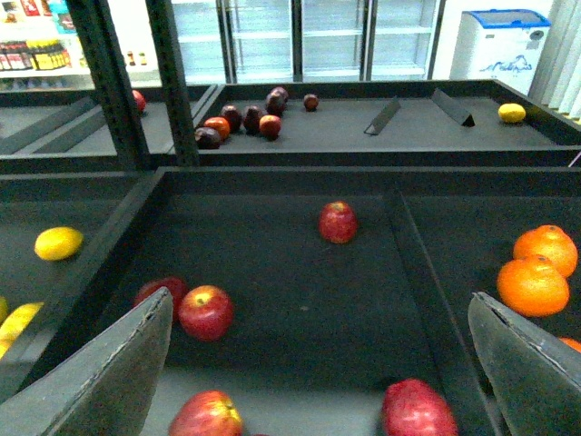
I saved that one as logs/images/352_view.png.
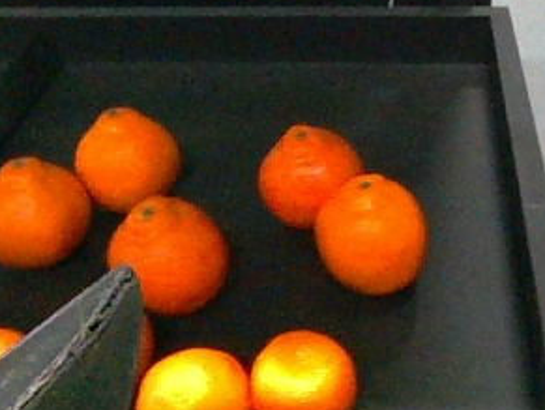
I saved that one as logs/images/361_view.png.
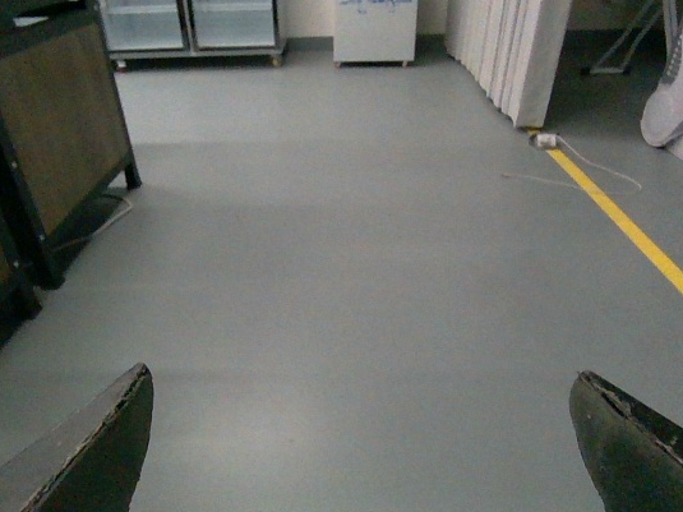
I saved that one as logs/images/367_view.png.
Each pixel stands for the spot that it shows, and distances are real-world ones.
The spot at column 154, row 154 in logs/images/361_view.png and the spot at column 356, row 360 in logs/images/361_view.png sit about 28.6 centimeters from each other.
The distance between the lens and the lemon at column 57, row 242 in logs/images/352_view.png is 74.0 centimeters.
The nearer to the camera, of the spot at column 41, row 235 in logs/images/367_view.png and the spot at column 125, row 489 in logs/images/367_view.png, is the spot at column 125, row 489 in logs/images/367_view.png.
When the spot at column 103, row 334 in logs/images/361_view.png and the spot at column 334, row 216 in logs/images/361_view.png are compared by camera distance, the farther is the spot at column 334, row 216 in logs/images/361_view.png.
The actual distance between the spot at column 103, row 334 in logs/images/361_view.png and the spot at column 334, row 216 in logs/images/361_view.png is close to 52.1 centimeters.
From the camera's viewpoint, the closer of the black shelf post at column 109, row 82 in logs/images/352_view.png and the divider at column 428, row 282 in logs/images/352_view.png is the divider.
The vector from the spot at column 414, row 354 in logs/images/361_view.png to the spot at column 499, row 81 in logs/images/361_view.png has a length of 35.7 centimeters.
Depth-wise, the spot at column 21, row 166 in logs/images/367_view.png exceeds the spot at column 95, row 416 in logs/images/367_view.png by 106.2 centimeters.
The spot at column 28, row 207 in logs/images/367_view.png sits 115.7 centimeters from the camera.
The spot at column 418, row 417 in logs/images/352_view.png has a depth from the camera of 38.0 centimeters.
